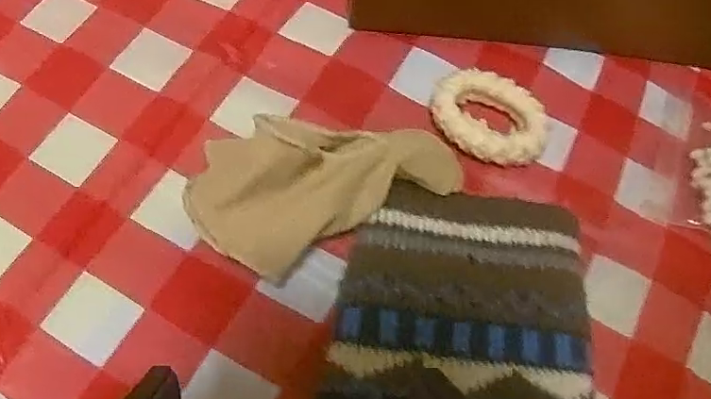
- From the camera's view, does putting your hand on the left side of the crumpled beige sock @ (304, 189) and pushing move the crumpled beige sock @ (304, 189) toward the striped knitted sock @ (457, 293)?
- yes
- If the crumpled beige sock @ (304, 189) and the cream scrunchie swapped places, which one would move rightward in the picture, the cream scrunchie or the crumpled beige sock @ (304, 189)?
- the crumpled beige sock
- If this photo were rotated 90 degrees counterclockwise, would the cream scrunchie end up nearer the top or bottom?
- top
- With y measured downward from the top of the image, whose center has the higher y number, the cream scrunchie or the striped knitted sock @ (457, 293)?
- the striped knitted sock
